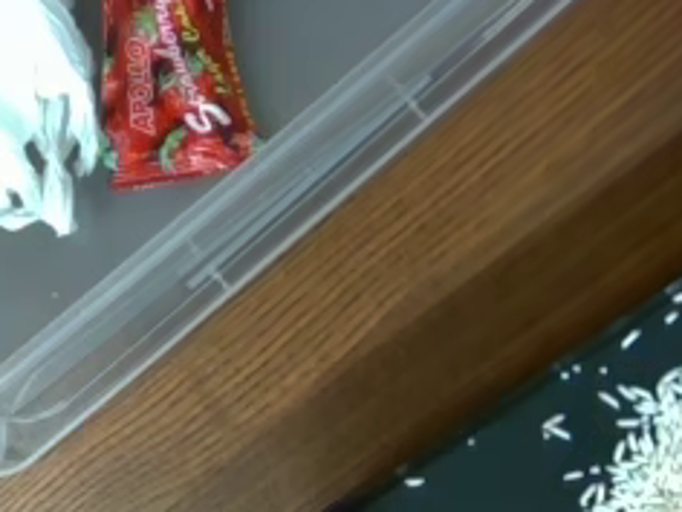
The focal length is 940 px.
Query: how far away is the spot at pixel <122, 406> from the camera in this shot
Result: 326 mm.
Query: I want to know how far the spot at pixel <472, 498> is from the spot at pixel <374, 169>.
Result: Approximately 112 mm.
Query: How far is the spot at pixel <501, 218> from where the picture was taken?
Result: Approximately 322 mm.
